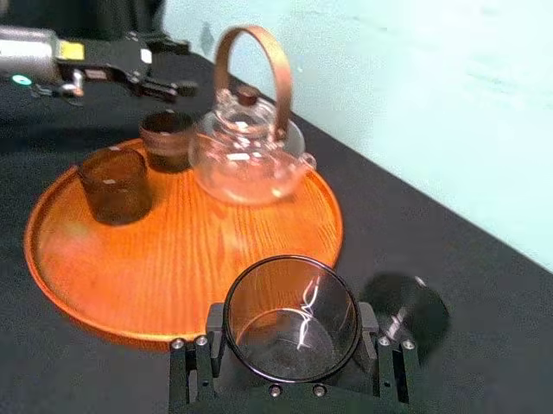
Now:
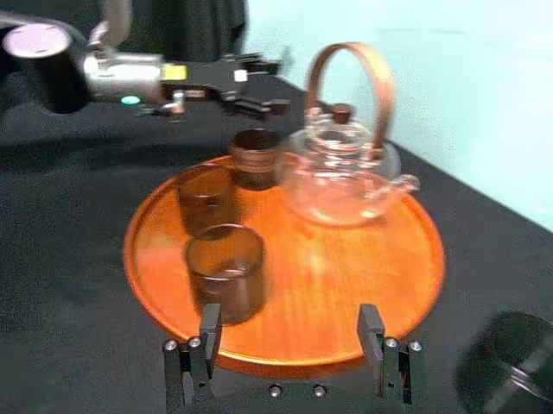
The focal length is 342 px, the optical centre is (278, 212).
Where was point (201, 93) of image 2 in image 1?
[102, 74]
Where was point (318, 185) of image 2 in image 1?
[229, 167]
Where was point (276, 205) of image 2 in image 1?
[192, 188]
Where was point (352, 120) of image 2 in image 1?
[260, 102]
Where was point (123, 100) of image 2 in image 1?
[15, 80]
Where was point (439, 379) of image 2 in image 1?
hidden
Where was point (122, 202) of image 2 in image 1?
[23, 190]
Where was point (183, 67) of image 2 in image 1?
[81, 46]
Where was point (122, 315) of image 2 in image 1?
[23, 309]
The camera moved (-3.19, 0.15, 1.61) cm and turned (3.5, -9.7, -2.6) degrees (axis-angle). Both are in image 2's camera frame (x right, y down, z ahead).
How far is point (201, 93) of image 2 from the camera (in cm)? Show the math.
Same point in image 1: (102, 74)
Lens distortion: small
Corrected for the turn = (102, 74) rotated by (-3.5, 9.7, 2.6) degrees = (178, 100)
Disparity in x = 178 - 201 = -23 px
Pixels from centre = 178 - 278 = -100 px
Depth = (focal length * move right - pixels from centre * move ahead) / disparity = (342 * (-3.19) - (-100) * 1.61) / (-23) = (-1090.98 - (-161)) / (-23) = -929.98 / (-23) = 40.4 cm
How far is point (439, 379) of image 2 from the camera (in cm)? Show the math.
Same point in image 1: hidden, so can't triangulate
Depth by eye: about 25.4 cm
